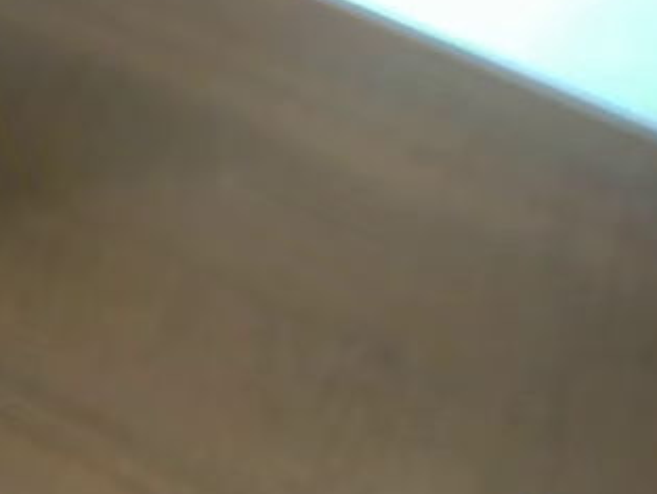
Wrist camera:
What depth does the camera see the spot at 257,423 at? about 0.389 metres
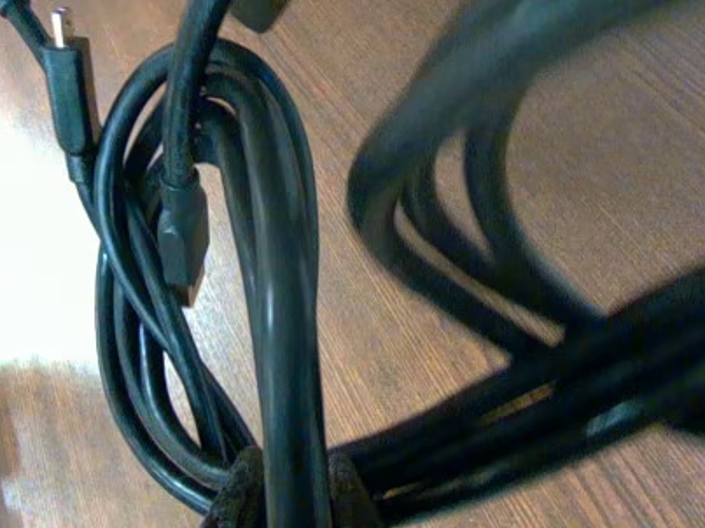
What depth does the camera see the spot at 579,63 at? about 0.363 metres
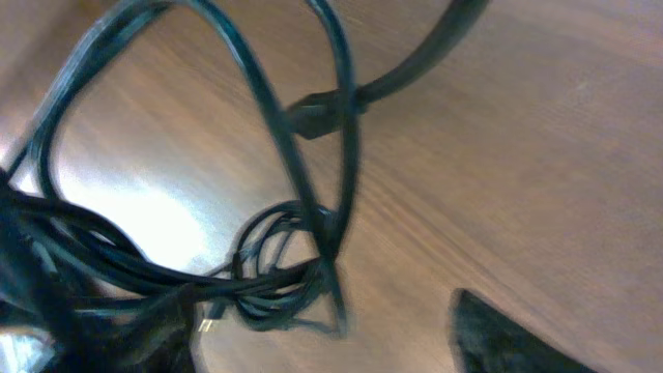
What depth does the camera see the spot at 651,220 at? about 0.281 metres
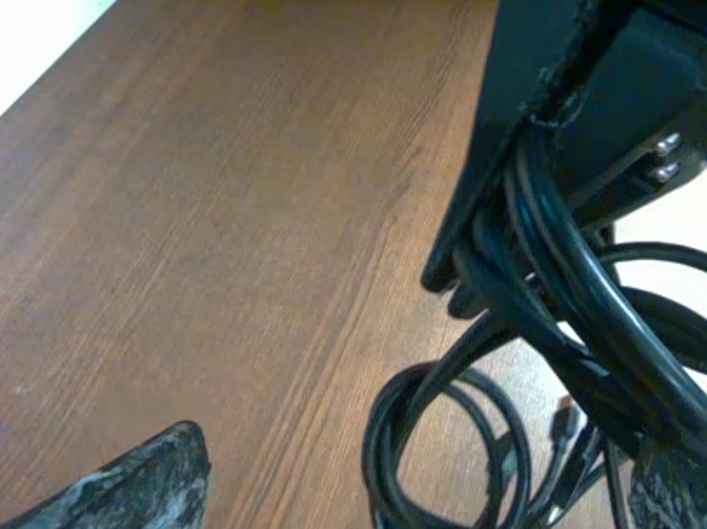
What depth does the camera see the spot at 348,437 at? about 0.427 metres
